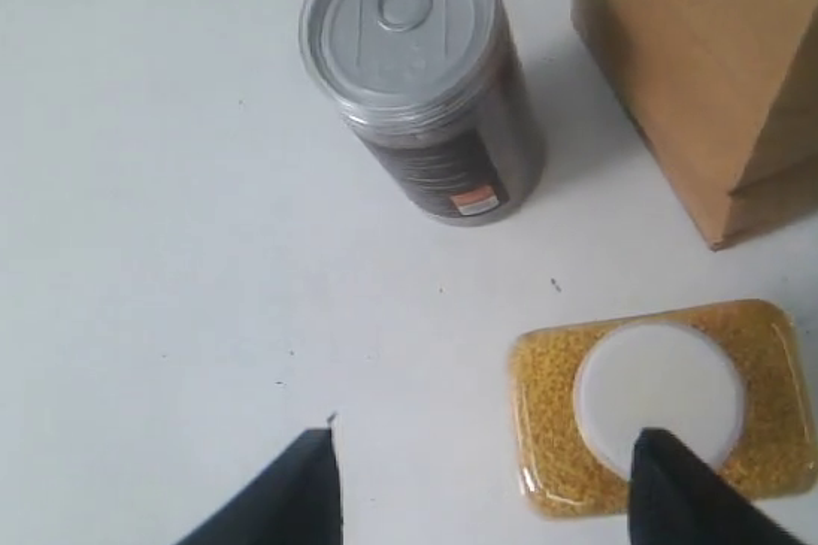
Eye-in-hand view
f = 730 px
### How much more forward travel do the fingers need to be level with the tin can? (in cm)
17.1 centimeters.

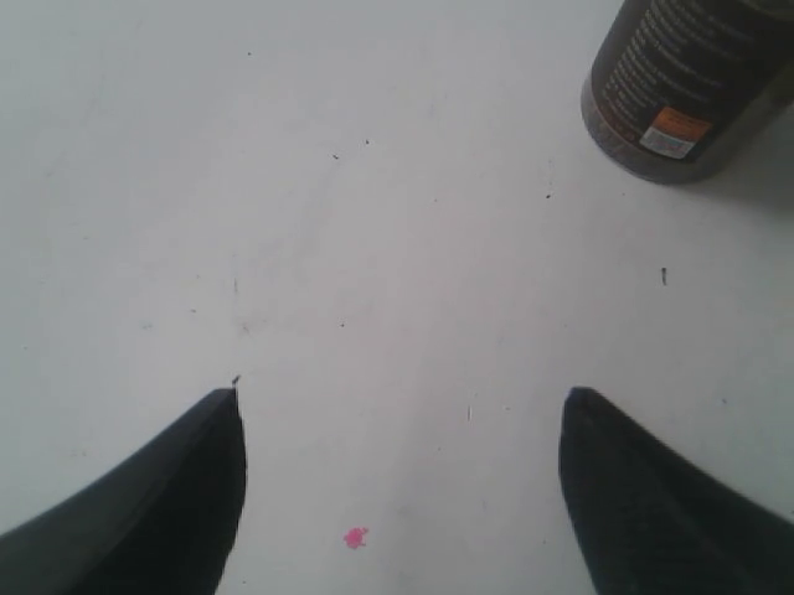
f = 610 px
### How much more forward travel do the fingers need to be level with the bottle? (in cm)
11.5 centimeters.

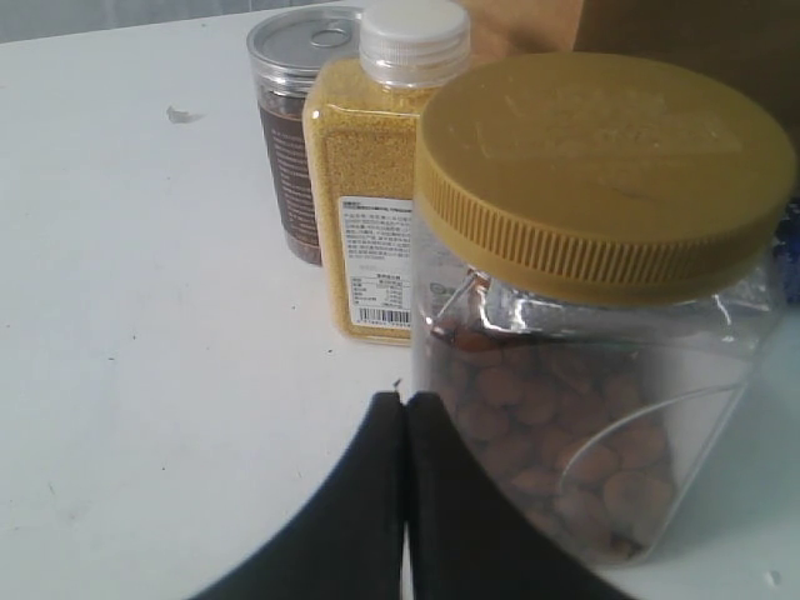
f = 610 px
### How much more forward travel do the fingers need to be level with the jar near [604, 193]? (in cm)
3.1 centimeters.

